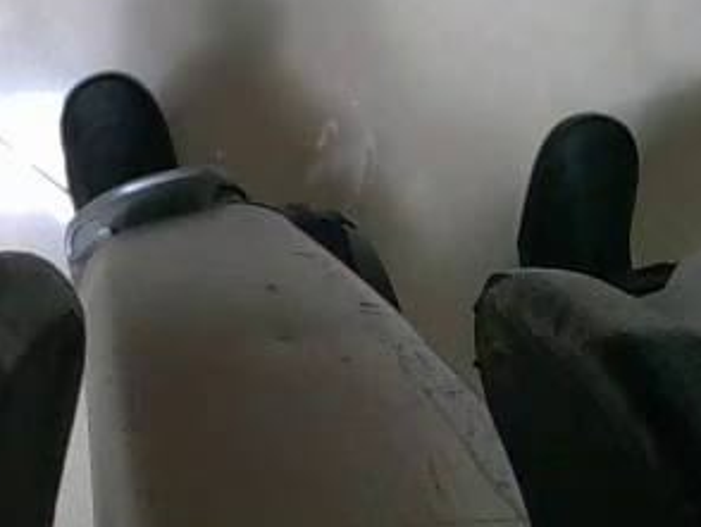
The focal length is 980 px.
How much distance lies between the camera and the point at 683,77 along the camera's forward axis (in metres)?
0.66

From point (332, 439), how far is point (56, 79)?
50.6 cm

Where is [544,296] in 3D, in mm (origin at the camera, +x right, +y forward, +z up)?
(19, 102, -3)

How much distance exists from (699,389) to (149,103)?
21.21 inches

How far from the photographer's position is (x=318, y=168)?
62.5cm

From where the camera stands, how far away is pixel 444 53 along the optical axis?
624 mm

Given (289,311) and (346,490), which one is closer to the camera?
(346,490)

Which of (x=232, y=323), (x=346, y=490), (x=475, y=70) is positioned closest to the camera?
(x=346, y=490)

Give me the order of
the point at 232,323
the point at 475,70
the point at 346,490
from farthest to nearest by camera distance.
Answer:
the point at 475,70 → the point at 232,323 → the point at 346,490

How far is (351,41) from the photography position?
610 millimetres

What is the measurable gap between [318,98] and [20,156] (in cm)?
19.2

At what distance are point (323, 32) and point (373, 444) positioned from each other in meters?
0.51

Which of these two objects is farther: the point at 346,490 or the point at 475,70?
the point at 475,70

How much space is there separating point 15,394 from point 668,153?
2.100ft

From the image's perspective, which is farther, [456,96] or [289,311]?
[456,96]

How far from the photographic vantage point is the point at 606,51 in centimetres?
64.4

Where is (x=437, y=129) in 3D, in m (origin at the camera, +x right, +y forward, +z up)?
(0.054, 0.634, 0.086)

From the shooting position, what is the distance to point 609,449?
0.270 ft

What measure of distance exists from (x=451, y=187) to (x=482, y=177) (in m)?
0.02

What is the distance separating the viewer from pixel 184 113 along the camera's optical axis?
602 mm

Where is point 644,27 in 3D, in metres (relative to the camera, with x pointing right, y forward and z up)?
(0.184, 0.645, 0.151)

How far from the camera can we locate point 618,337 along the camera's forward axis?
0.280 ft

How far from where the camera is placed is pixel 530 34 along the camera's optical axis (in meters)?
0.63
